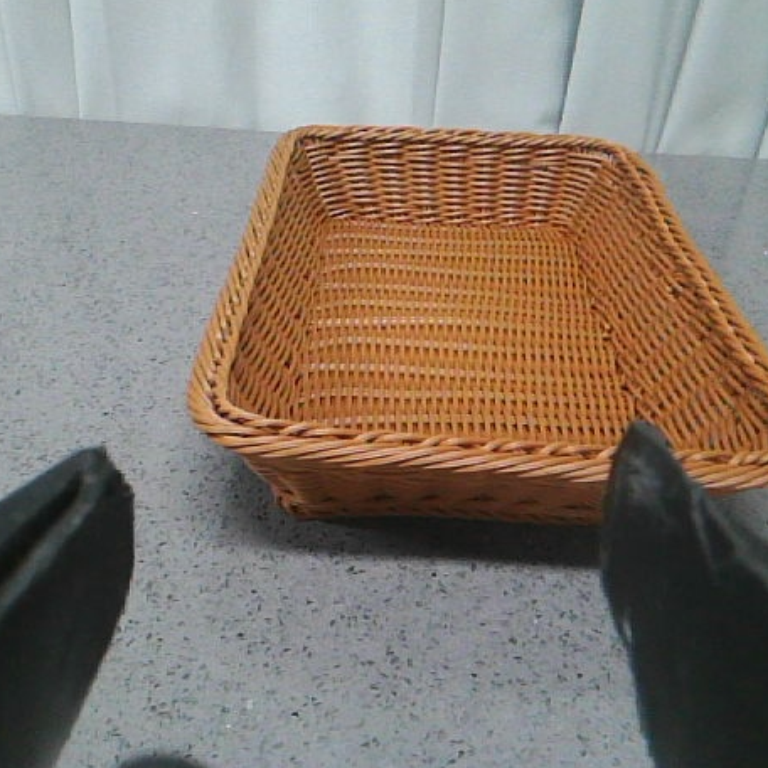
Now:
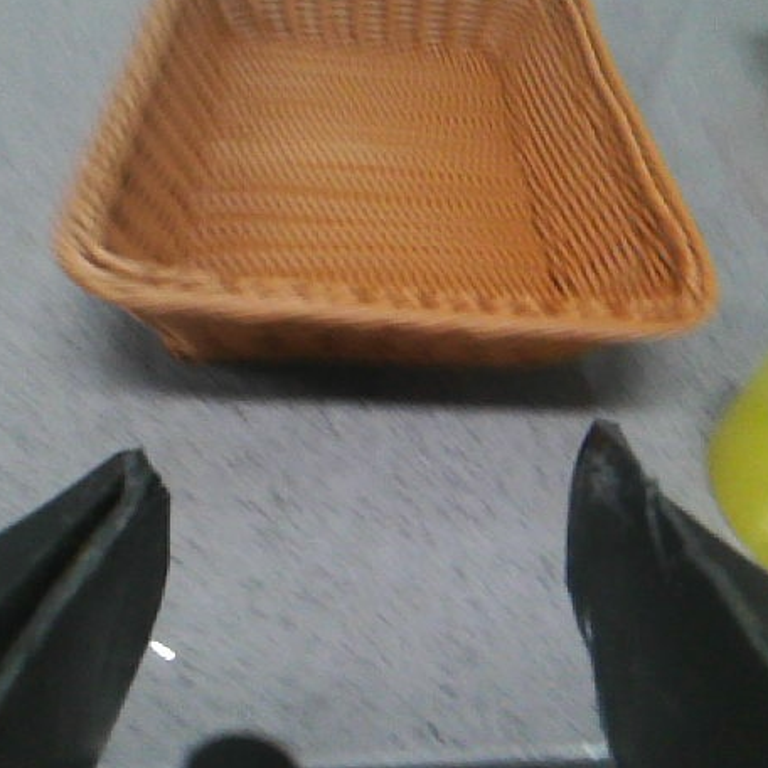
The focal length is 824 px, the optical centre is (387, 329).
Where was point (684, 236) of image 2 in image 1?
out of view
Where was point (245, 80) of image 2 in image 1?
[343, 258]
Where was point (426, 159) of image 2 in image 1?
[515, 325]
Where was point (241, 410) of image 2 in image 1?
[355, 568]
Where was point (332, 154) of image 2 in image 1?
[426, 322]
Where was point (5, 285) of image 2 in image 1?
[134, 447]
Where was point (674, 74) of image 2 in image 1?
[745, 243]
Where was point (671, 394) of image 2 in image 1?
out of view
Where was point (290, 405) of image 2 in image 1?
[399, 561]
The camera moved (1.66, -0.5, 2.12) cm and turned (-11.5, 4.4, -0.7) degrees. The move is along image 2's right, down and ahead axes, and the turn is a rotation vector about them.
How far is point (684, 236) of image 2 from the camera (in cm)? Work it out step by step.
Same point in image 1: out of view, so can't triangulate
Estimated depth: about 32.9 cm
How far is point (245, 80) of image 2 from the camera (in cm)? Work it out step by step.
Same point in image 1: (343, 258)
Lens distortion: small
Corrected for the turn = (343, 258) rotated by (11.5, -4.4, 0.7) degrees = (278, 84)
Disparity in x = 278 - 245 = 33 px
Pixels from centre = 278 - 387 = -109 px
Depth = (focal length * move right - pixels from centre * move ahead) / disparity = (824 * 1.66 - (-109) * 2.12) / 33 = (1367.84 - (-231.08)) / 33 = 1598.92 / 33 = 48.5 cm
